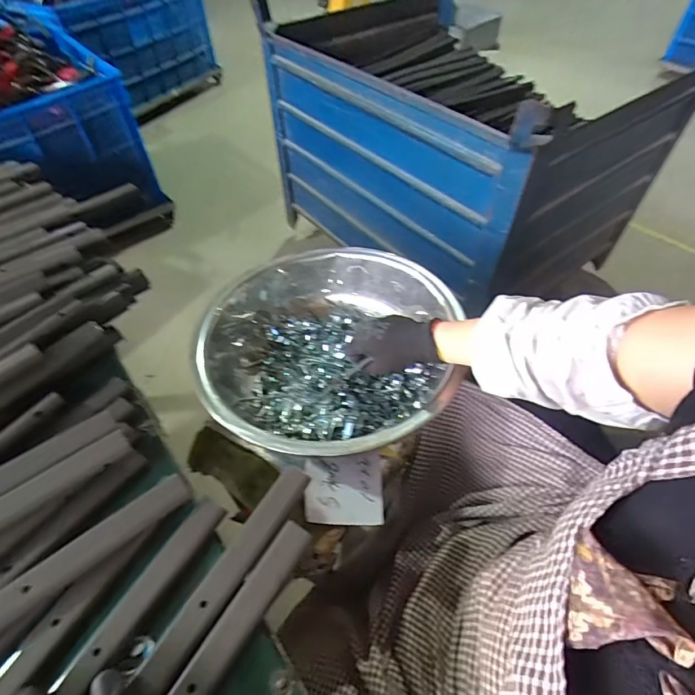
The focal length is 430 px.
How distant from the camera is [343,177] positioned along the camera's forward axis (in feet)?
4.578

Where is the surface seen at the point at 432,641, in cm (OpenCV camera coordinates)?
(9.2, 31.6, 46.0)

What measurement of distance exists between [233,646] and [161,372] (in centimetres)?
120.7

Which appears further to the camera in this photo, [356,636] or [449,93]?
[449,93]

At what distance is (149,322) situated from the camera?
1837 mm

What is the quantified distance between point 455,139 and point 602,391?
2.507 feet

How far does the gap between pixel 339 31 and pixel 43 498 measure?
71.88 inches

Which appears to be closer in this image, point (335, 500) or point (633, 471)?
point (633, 471)

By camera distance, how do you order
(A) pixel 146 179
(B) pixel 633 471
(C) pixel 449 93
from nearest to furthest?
(B) pixel 633 471 → (C) pixel 449 93 → (A) pixel 146 179

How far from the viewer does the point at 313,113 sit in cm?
135.5

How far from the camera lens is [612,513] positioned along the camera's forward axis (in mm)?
240

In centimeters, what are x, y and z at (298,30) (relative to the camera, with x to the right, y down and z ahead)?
(-18.1, -117.3, 158.7)

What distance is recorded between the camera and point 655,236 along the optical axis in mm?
2085

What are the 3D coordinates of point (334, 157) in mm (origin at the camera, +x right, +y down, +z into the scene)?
(-41, -609, 1374)

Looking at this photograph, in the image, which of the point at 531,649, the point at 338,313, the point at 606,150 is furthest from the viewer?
the point at 606,150

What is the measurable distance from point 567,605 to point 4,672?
1.350 ft

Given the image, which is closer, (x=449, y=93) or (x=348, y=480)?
(x=348, y=480)

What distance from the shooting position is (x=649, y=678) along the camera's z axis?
0.184 m

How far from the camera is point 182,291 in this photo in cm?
187.1

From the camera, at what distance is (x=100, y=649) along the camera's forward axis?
0.344 m

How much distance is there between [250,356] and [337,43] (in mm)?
1576

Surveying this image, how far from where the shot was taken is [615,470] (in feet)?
0.891

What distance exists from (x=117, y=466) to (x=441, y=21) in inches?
90.24
